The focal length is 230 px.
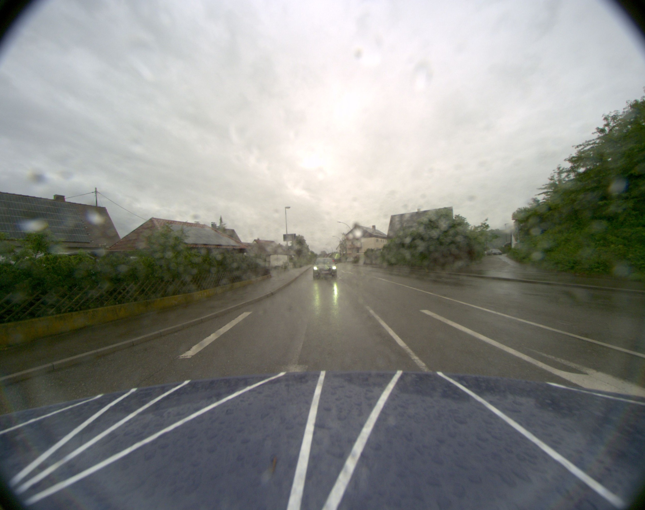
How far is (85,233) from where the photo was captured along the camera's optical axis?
72.6ft

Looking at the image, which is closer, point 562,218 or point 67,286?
point 67,286

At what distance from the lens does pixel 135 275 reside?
6.40 m

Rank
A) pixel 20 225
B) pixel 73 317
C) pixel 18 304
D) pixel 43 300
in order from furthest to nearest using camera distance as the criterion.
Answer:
pixel 20 225 > pixel 73 317 > pixel 43 300 > pixel 18 304

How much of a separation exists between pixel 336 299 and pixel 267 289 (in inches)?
172

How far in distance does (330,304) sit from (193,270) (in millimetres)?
5260

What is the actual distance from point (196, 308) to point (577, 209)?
2301cm

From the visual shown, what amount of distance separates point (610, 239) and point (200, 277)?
19.6 meters

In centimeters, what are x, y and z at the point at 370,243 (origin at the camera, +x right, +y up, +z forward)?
(1394, 415, 6806)

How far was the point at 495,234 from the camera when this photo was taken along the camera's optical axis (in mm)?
38438

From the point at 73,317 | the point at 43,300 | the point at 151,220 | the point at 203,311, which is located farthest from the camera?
the point at 151,220

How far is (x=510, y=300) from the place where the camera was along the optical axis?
304 inches

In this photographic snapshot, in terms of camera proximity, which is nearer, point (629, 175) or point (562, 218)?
point (629, 175)

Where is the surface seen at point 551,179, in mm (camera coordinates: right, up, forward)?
(17701, 6079, 17630)

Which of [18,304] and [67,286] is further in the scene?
[67,286]

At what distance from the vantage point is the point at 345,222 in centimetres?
5316

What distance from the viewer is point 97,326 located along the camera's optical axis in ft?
18.3

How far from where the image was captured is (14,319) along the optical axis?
14.7 ft

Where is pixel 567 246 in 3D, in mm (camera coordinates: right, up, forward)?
(14983, 702, 13910)

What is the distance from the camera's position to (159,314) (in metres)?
6.90

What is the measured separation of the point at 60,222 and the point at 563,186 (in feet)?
141

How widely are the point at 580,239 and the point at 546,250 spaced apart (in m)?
2.12

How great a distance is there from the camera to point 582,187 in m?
12.2
